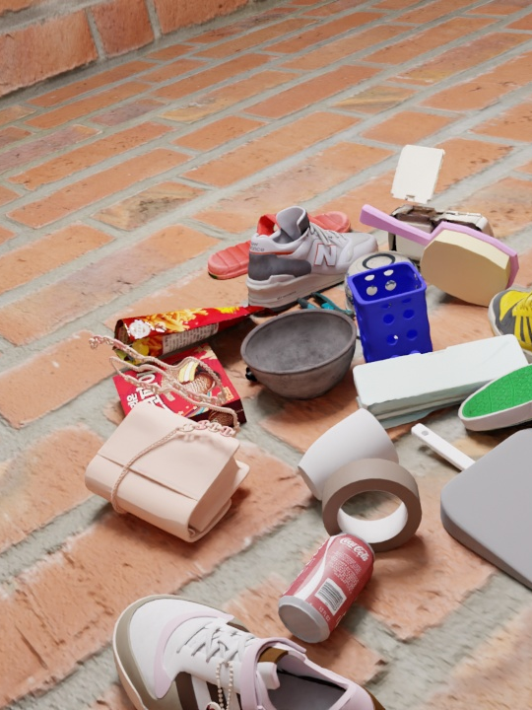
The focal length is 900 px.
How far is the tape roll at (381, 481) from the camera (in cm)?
86.0
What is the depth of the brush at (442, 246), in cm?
121.8
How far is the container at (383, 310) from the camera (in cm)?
111.6
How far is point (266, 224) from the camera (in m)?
1.442
